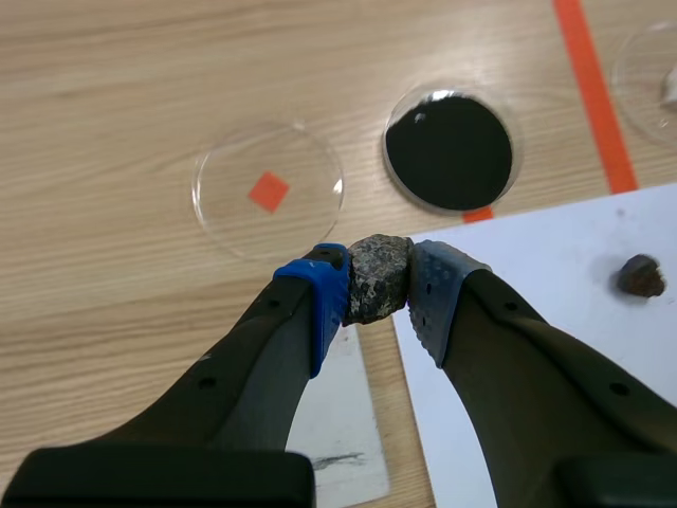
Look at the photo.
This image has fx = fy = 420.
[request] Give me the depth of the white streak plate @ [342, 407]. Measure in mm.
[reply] 223 millimetres.
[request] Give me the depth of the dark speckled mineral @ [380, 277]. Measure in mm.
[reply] 136 millimetres.
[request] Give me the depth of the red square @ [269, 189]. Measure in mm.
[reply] 252 millimetres.
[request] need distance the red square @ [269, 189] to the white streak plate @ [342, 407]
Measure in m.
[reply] 0.133 metres.
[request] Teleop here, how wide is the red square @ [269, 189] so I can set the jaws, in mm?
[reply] 19 millimetres.
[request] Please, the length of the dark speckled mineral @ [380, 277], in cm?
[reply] 3.0 centimetres.
